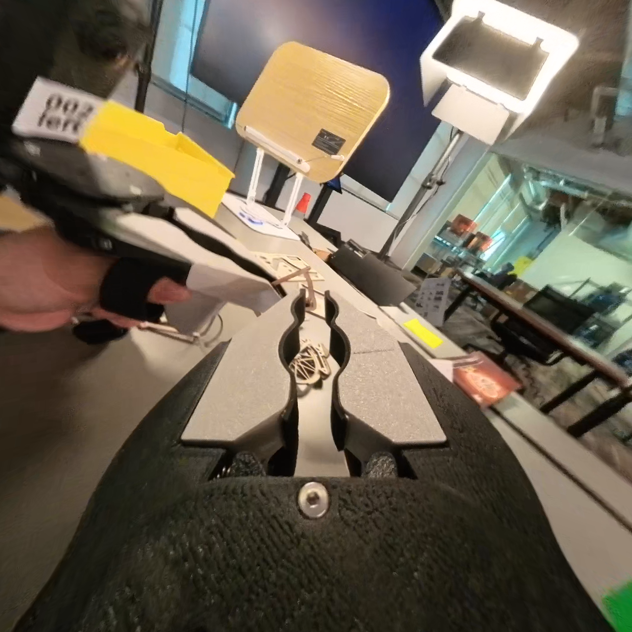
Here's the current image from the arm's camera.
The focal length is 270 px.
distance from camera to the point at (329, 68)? 0.575 m
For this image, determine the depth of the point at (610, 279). 4.520 m
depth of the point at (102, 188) 0.135 m
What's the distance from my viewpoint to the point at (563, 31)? 0.399 m
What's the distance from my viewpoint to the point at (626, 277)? 4.407 m
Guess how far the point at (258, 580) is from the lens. 0.041 m
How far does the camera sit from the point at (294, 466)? 0.191 m
